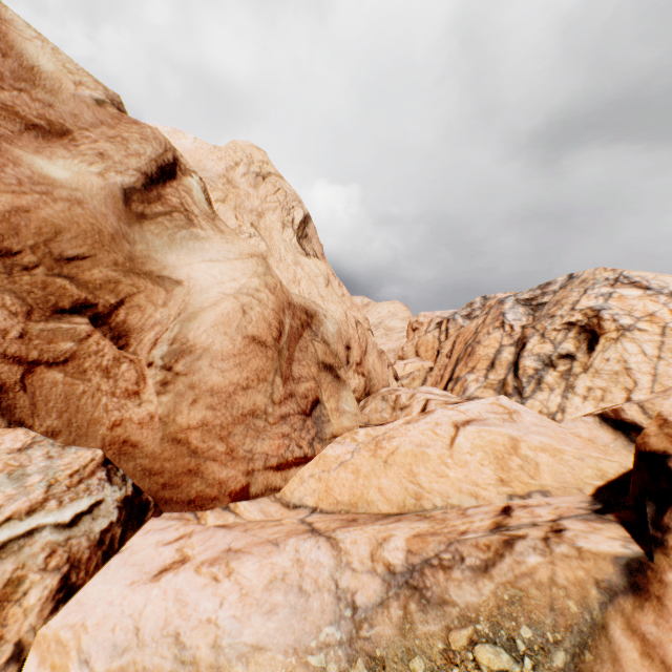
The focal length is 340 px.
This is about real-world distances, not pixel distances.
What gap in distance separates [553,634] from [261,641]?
3.91 metres

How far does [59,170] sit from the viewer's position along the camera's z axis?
7926 mm

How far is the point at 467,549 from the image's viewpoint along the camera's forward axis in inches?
189

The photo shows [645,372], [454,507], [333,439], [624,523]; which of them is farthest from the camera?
[645,372]

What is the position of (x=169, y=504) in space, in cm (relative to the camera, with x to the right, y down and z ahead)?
(-413, 418, 834)

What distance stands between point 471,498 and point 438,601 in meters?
3.57

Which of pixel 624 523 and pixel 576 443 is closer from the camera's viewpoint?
pixel 624 523

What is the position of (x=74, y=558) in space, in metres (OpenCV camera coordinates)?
(-4.50, 3.82, 5.78)

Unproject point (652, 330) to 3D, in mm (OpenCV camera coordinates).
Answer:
(15502, -283, 16453)

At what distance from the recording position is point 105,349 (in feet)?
24.0

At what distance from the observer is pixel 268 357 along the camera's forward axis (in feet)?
29.9

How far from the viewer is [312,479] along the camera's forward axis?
376 inches

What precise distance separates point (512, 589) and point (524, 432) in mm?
5323

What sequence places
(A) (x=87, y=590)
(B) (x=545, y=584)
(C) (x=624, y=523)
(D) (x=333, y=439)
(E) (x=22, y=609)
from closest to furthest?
(B) (x=545, y=584)
(C) (x=624, y=523)
(E) (x=22, y=609)
(A) (x=87, y=590)
(D) (x=333, y=439)

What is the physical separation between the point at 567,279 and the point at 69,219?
28.1 metres

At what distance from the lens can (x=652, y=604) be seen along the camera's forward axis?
3.55 metres

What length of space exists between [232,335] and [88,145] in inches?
234

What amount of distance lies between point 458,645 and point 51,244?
9.98 metres

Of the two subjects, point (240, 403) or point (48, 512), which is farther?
point (240, 403)

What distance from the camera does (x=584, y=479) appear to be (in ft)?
23.9

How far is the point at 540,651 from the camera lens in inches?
155

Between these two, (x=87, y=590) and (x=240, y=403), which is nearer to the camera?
(x=87, y=590)

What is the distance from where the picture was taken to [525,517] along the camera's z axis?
17.9 feet
